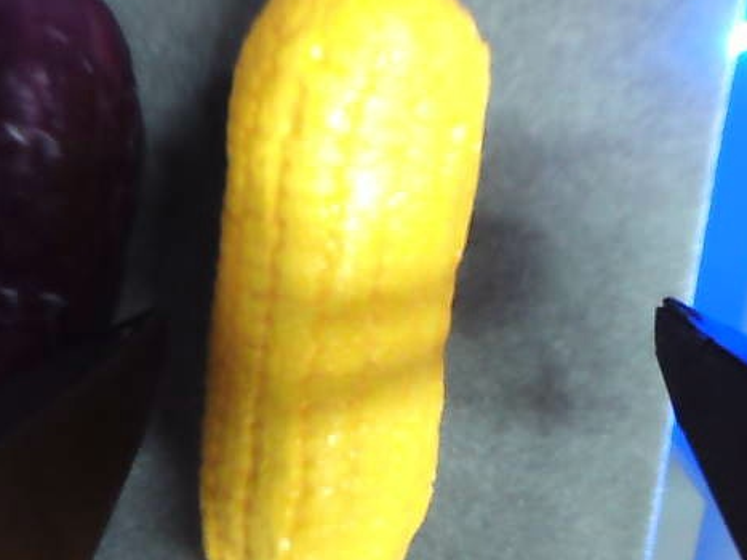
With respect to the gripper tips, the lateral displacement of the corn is 1 centimetre left.
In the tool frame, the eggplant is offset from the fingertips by 7 centimetres left, 3 centimetres up and 1 centimetre back.
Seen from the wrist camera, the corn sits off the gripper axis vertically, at 2 centimetres up.
